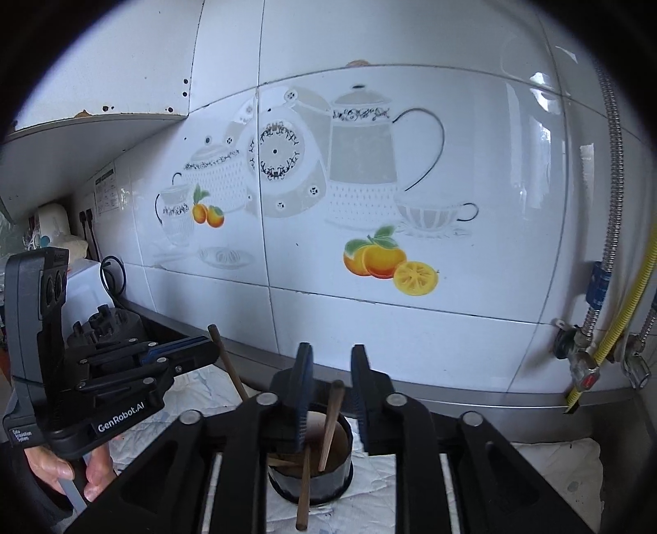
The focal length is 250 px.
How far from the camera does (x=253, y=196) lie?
0.893ft

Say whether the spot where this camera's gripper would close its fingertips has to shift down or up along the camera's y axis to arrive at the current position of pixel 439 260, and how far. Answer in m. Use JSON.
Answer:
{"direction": "up", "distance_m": 0.059}

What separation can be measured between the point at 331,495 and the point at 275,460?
0.109 meters

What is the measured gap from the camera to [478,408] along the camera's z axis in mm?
246

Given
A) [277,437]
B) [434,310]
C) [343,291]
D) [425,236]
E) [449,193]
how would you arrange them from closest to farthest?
[277,437], [449,193], [425,236], [434,310], [343,291]

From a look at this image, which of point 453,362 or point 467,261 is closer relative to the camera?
point 467,261

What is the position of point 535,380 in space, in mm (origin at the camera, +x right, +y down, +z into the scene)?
(270, 127, 231)

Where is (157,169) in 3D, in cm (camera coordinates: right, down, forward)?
(-28.2, -18.7, 31.1)

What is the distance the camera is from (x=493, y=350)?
0.792 ft

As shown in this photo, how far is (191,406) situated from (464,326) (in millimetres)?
451

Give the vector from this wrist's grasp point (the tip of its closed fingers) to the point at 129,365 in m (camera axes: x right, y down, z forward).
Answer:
(-0.153, 0.025, 0.009)

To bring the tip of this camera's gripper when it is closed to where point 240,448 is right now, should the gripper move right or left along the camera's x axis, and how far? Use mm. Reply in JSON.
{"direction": "left", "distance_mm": 24}

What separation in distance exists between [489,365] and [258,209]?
335 mm

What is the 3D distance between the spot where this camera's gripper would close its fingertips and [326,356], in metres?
0.209

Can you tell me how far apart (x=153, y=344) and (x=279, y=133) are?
0.777 ft

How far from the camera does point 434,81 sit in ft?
0.530

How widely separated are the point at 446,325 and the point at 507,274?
0.087 metres

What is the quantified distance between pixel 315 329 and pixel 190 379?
296 millimetres

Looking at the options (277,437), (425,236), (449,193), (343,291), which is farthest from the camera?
(343,291)

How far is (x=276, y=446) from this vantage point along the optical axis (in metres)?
0.061

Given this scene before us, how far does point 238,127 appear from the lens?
243mm

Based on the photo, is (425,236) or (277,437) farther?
(425,236)

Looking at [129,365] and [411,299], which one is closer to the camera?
[129,365]

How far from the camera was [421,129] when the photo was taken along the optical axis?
0.188 metres

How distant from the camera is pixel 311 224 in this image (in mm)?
263

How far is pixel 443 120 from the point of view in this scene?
17.6 centimetres

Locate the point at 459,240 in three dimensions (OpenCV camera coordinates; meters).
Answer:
(0.123, -0.041, 0.216)
